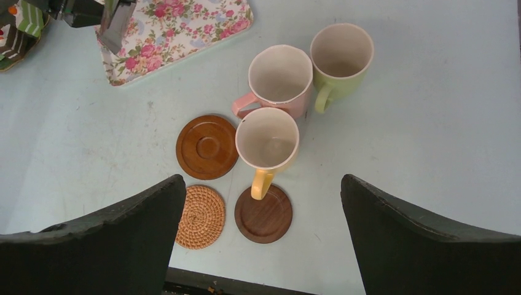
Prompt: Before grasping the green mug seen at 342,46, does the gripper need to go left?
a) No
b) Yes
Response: a

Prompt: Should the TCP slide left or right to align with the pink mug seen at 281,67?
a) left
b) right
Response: b

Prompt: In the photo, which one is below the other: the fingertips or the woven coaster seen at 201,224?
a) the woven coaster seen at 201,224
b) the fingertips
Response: a

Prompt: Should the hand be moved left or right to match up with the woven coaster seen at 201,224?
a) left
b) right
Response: a

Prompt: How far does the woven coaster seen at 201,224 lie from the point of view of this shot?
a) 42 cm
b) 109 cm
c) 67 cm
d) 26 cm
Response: a

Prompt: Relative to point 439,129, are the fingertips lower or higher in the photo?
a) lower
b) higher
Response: a

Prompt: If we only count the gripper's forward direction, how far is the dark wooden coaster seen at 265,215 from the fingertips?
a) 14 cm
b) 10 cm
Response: b

